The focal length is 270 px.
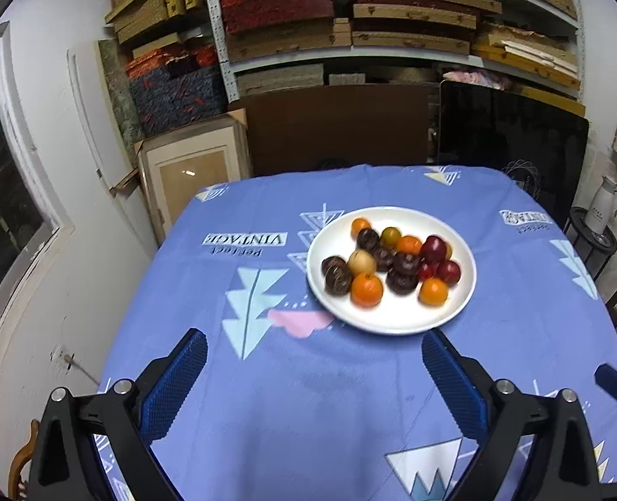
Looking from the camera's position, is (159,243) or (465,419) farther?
(159,243)

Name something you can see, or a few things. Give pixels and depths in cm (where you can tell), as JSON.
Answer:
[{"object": "white jug", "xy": [604, 203]}, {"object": "blue patterned cloth", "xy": [300, 405], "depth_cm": 26.6}, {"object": "white plate", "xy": [404, 319], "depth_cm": 32.4}, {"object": "dark screen", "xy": [511, 134], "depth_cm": 85.4}]

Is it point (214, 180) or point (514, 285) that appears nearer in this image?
point (514, 285)

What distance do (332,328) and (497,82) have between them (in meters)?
1.386

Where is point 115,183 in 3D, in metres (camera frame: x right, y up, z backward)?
(-1.007, 0.356, -1.085)

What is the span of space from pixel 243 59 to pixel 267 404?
1.212 meters

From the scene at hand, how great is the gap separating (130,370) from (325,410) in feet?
0.974

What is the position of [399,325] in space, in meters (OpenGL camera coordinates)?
(0.116, -0.096, -0.317)

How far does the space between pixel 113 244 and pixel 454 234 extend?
1.439 meters

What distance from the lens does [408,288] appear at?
0.342m

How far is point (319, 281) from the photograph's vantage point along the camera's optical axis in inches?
14.67

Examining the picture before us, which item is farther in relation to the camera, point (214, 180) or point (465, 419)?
point (214, 180)

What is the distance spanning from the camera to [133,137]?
1.147 m

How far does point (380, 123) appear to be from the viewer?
1.033m

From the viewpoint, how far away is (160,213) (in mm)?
1287

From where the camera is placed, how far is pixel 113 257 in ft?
3.612

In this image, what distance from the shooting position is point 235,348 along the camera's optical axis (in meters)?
0.331

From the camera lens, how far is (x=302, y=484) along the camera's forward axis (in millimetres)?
196
